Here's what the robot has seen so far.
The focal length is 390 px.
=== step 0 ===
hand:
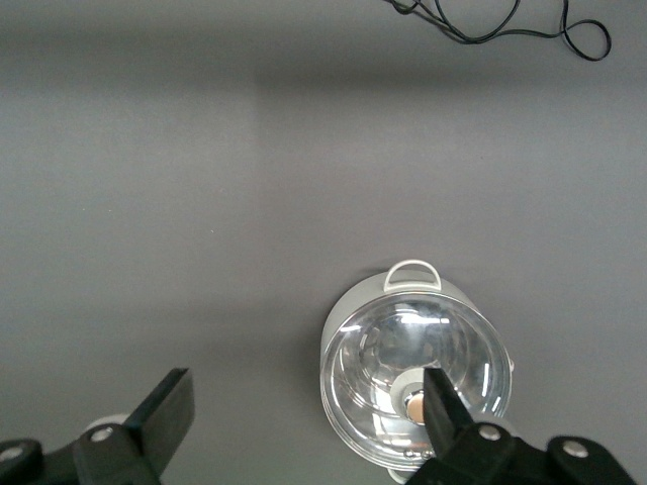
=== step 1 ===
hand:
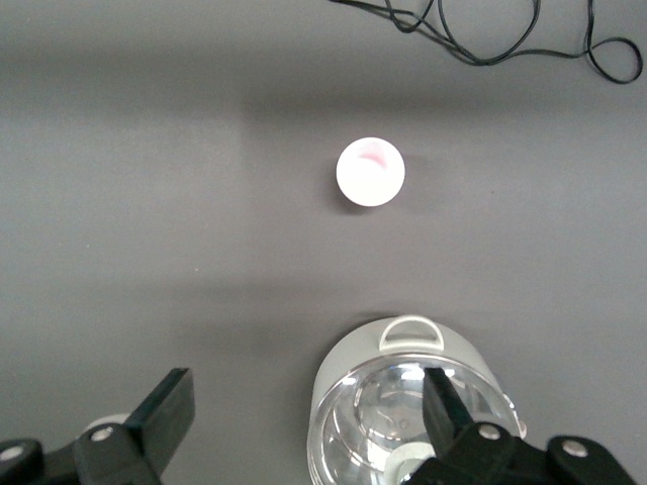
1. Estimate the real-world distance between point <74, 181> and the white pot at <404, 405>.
About 57 cm
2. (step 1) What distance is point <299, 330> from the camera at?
About 57 cm
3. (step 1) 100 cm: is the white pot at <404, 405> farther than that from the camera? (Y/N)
N
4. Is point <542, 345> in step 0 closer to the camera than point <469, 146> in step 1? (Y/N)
N
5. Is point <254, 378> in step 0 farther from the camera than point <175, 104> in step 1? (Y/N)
Y
